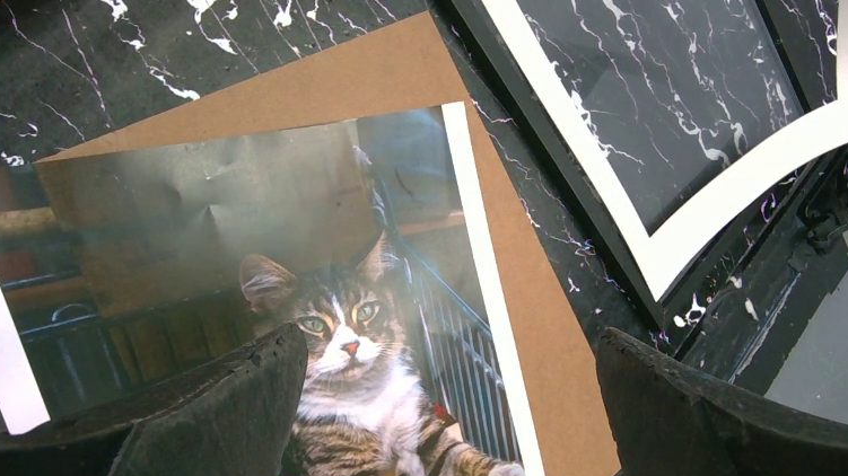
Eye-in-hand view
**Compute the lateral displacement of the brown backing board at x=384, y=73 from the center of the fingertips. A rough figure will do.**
2 in left.

